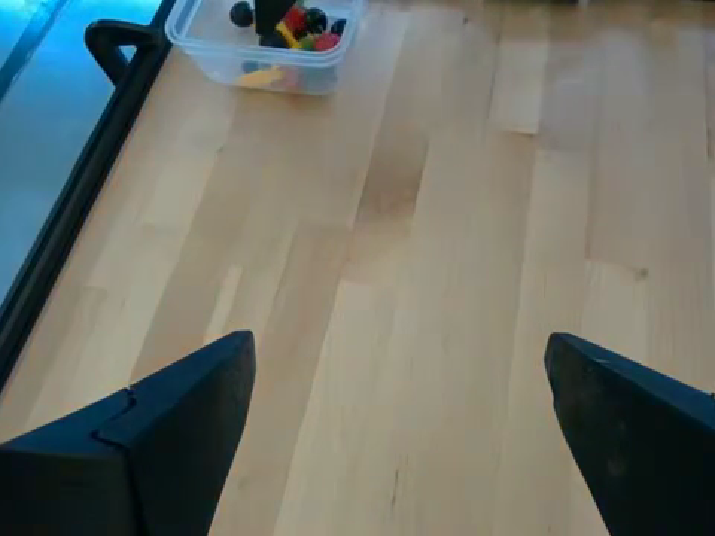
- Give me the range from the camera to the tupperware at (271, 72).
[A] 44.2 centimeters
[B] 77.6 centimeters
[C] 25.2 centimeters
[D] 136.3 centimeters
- [A]
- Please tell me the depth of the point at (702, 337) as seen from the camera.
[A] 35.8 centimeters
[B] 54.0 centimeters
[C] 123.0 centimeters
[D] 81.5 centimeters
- [A]
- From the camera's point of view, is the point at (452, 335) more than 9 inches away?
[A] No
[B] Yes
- [B]
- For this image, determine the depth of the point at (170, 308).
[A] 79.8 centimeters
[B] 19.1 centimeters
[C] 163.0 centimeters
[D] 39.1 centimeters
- [D]
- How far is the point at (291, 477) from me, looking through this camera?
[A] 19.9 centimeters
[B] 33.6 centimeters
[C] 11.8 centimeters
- [B]
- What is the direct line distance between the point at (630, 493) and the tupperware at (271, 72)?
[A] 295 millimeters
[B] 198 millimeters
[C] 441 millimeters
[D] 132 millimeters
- [C]
